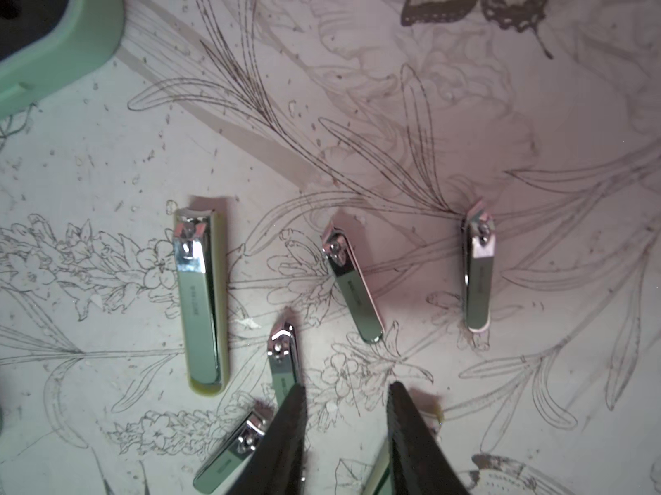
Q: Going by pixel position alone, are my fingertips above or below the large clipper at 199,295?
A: below
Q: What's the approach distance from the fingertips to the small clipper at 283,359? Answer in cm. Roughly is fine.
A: 3
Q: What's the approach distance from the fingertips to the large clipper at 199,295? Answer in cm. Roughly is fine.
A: 4
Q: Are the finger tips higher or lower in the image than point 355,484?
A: higher
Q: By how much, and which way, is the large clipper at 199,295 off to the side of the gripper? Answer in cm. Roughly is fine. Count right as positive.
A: -7
